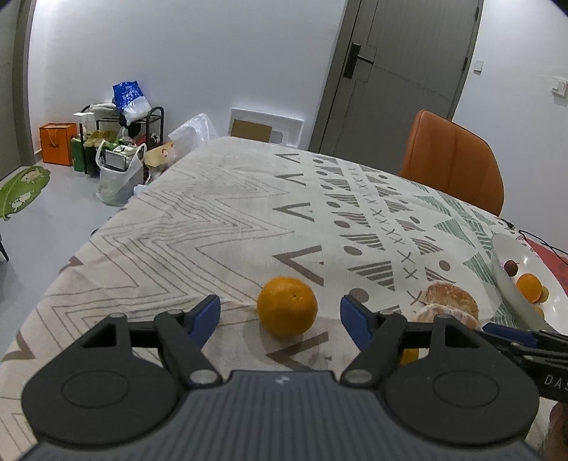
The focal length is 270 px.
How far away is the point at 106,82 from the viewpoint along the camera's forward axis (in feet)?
4.445

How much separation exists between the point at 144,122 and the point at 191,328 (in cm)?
174.6

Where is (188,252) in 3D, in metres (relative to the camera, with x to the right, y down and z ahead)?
(-0.076, 0.013, 0.206)

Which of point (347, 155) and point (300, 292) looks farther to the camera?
point (347, 155)

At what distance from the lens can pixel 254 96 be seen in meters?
1.476

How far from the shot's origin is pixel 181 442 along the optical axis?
0.037 meters

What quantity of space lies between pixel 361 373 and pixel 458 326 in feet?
0.158

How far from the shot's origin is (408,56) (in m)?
1.218

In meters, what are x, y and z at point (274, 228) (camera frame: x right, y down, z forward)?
(-0.007, -0.008, 0.255)

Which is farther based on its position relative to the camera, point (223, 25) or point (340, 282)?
point (223, 25)

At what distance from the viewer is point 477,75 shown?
42.85 inches

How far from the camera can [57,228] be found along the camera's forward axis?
1114 mm

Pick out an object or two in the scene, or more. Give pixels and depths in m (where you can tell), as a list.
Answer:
- black cable [543, 241]
- orange [287, 306]: 0.153 m
- shoe rack [111, 118]: 1.376 m

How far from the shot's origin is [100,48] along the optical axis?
118.8 centimetres

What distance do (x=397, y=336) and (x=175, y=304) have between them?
0.468 feet

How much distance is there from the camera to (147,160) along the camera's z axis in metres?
1.406

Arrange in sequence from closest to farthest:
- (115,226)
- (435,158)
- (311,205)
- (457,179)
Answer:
(115,226) < (311,205) < (435,158) < (457,179)

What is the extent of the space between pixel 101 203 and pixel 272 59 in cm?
138.0
